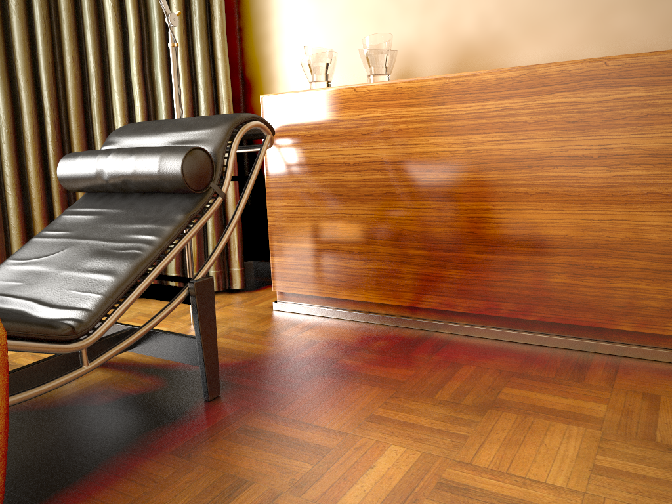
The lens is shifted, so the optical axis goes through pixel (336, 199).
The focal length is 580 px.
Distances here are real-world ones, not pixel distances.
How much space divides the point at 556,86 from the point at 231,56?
1713 millimetres

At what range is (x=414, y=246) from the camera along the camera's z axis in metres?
2.06

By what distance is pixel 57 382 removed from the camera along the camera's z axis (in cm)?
123

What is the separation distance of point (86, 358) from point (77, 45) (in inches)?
69.9

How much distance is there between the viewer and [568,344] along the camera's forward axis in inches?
72.3

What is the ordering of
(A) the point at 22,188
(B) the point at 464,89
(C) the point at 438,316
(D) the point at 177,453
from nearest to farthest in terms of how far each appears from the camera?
(D) the point at 177,453 < (B) the point at 464,89 < (C) the point at 438,316 < (A) the point at 22,188

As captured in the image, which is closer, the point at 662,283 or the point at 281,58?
the point at 662,283

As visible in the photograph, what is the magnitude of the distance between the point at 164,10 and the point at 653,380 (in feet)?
6.61

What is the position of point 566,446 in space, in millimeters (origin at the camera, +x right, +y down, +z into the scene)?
(506, 543, 1276)

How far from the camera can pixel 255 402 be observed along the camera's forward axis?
157 centimetres

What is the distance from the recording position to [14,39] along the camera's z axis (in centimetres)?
249

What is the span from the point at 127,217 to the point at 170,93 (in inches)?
45.1

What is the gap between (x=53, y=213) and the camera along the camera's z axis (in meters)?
2.67

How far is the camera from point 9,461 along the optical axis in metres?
1.34

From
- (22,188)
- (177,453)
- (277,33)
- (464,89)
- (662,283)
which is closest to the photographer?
(177,453)

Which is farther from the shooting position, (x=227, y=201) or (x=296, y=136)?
(x=227, y=201)

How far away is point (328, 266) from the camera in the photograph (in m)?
2.26

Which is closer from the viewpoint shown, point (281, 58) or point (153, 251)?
point (153, 251)

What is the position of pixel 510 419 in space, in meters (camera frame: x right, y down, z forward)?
(0.42, 0.53, 1.41)

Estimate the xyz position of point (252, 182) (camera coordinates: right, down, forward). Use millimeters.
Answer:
(-255, -53, 1783)

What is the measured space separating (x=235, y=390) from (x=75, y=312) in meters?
0.53

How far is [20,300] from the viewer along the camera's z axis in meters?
1.47

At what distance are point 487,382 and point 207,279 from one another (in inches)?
32.8
